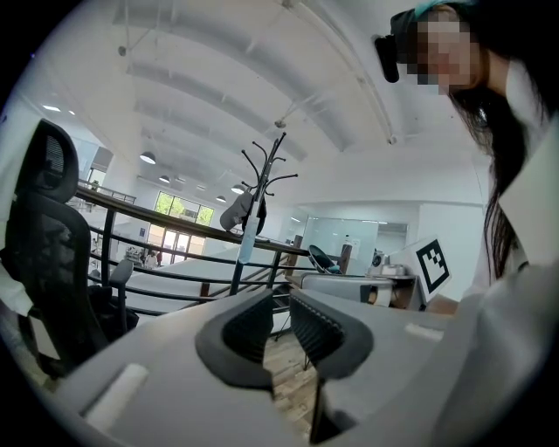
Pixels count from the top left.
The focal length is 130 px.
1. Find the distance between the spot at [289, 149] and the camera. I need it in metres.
approx. 3.47 metres
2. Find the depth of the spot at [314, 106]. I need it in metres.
approx. 1.93 metres
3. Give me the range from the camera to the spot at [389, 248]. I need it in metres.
approx. 3.34 metres
